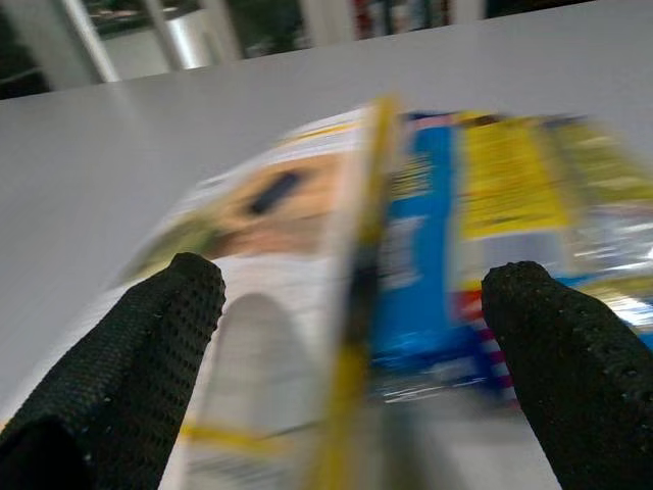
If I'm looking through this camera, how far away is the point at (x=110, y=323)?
6.8 centimetres.
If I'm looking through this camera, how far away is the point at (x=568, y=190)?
15.4 centimetres.
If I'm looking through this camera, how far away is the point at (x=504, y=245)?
14.5 centimetres.
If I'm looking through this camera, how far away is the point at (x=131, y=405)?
6.2 centimetres.
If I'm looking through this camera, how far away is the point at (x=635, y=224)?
13.2 centimetres.
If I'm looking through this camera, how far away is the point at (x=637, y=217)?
13.4 centimetres.
